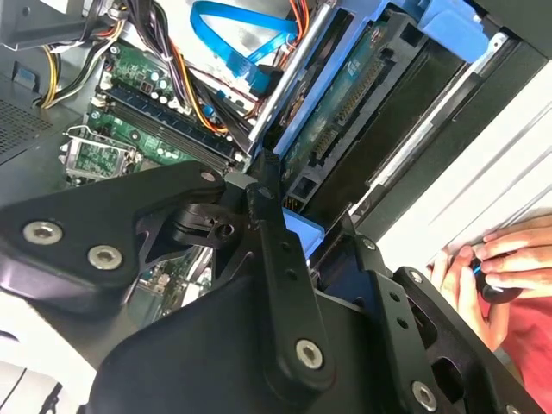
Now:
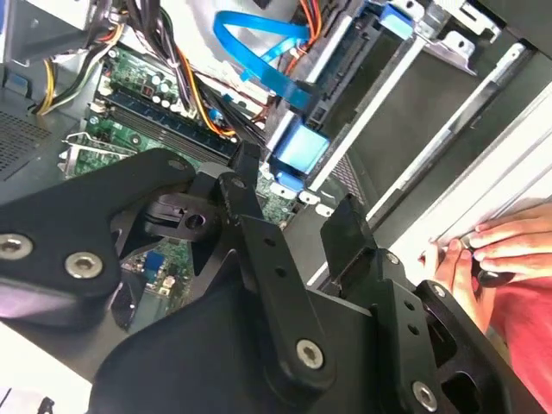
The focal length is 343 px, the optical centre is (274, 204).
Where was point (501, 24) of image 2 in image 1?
[482, 12]
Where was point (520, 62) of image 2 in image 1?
[503, 53]
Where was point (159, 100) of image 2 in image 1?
[158, 96]
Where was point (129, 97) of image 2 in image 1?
[129, 92]
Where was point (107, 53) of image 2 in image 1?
[108, 49]
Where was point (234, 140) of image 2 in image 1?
[229, 138]
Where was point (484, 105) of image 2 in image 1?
[466, 97]
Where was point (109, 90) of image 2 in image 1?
[109, 85]
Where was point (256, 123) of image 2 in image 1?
[248, 120]
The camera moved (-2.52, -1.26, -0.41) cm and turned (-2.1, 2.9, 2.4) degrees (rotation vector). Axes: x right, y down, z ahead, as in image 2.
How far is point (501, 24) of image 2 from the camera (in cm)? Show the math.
In image 1: (482, 12)
Lens distortion: small
Corrected for the turn = (482, 12) rotated by (2.1, -2.9, -2.4) degrees = (455, -7)
Disparity in x = 455 − 501 = -46 px
Pixels from centre = 455 − 274 = 181 px
Depth = (focal length × move right − pixels from centre × move ahead) ÷ disparity = (343 × (-2.52) − 181 × (-0.41)) ÷ (-46) = (-864.36 − (-74.21)) ÷ (-46) = -790.15 ÷ (-46) = 17.2 cm
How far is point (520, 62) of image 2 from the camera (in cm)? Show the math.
In image 1: (503, 53)
Lens distortion: small
Corrected for the turn = (503, 53) rotated by (2.1, -2.9, -2.4) degrees = (476, 34)
Disparity in x = 476 − 520 = -44 px
Pixels from centre = 476 − 274 = 202 px
Depth = (focal length × move right − pixels from centre × move ahead) ÷ disparity = (343 × (-2.52) − 202 × (-0.41)) ÷ (-44) = (-864.36 − (-82.82)) ÷ (-44) = -781.54 ÷ (-44) = 17.8 cm
